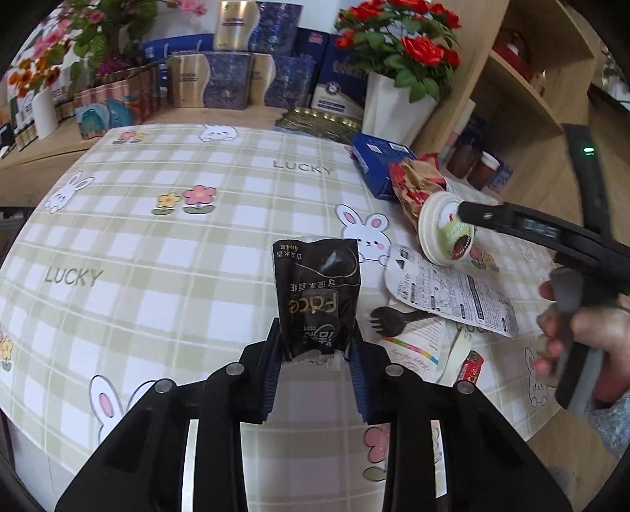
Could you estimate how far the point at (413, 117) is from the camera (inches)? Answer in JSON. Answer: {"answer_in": 17.2}
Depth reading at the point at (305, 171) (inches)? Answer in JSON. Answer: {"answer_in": 13.4}
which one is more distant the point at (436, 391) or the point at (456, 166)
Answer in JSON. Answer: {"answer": "point at (456, 166)"}
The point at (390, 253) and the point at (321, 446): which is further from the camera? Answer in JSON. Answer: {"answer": "point at (390, 253)"}
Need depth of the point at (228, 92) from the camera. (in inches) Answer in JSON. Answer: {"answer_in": 19.4}
